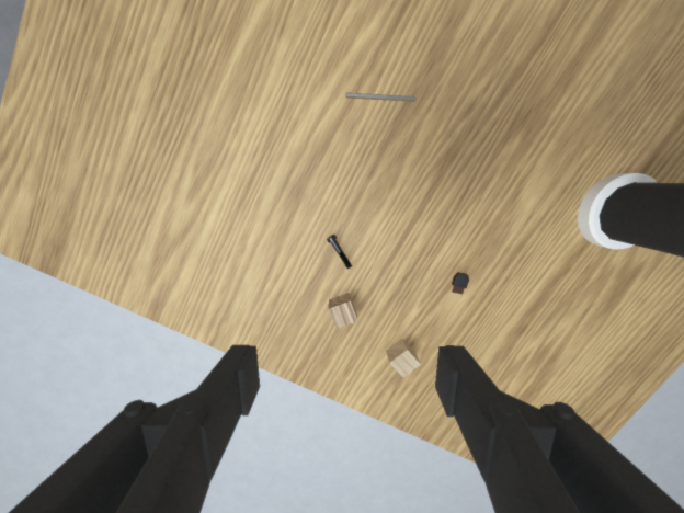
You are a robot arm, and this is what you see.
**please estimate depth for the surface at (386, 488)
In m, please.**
1.375 m.

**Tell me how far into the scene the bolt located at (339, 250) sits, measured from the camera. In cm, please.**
36.6 cm from the camera.

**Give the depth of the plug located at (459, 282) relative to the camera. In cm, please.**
Maybe 38.2 cm.

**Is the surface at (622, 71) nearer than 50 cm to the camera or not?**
Yes.

